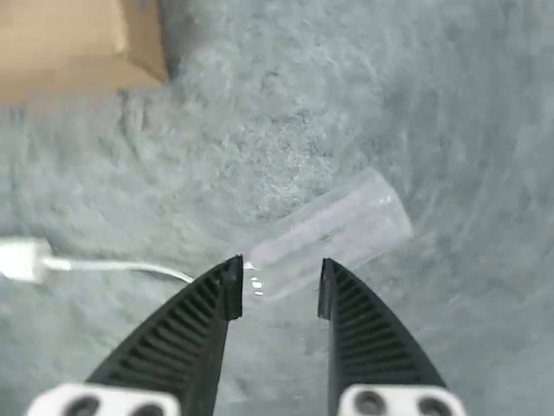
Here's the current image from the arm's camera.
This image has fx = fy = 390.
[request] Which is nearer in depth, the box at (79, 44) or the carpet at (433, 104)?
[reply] the box
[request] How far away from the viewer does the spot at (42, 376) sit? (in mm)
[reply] 241 millimeters
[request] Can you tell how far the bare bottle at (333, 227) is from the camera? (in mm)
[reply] 240 millimeters
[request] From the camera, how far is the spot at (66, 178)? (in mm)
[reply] 239 millimeters
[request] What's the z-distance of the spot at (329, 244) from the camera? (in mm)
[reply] 240 millimeters
